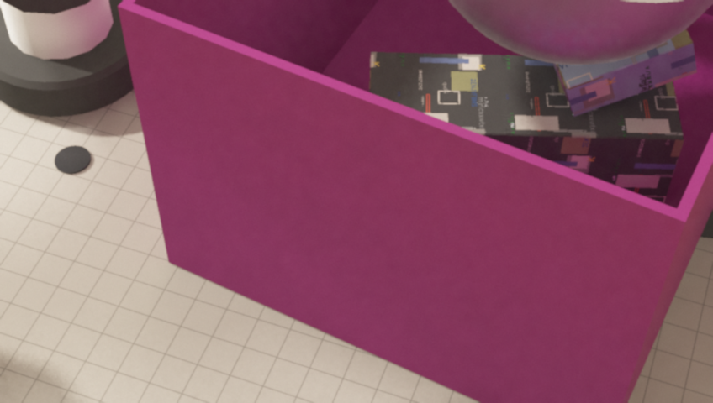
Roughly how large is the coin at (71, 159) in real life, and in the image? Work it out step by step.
Real size ≈ 2.5 cm
Edge pixels: (55, 159), (90, 159)
Size in the image = 90 - 55 = 35 px
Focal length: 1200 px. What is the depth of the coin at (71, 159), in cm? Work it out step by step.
Depth = focal length · real size / size in the image = 1200 · 2.5 / 35 = 85.7 cm
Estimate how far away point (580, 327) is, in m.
0.616
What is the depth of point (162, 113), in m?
0.663
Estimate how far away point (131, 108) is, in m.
0.872
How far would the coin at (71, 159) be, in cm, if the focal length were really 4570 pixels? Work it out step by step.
Depth = focal length · real size / size in the image = 4570 · 2.5 / 35 = 326.4 cm
